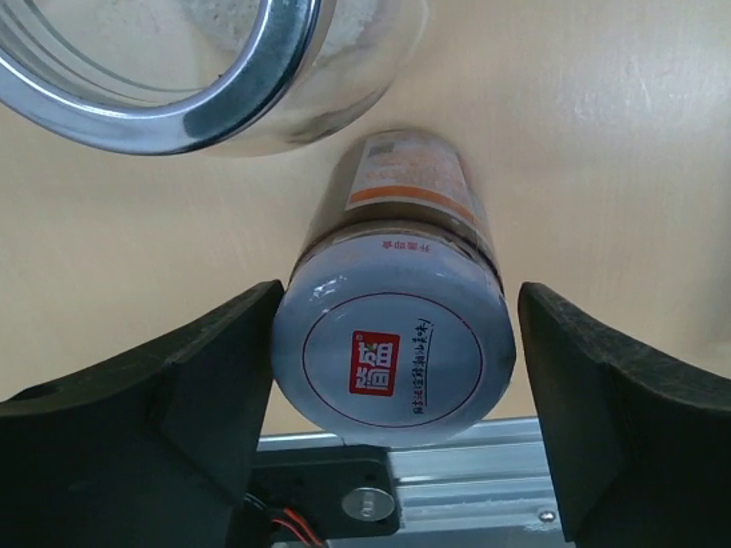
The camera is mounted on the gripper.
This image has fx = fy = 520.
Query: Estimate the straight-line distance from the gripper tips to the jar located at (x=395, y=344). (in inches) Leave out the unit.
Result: 1.0
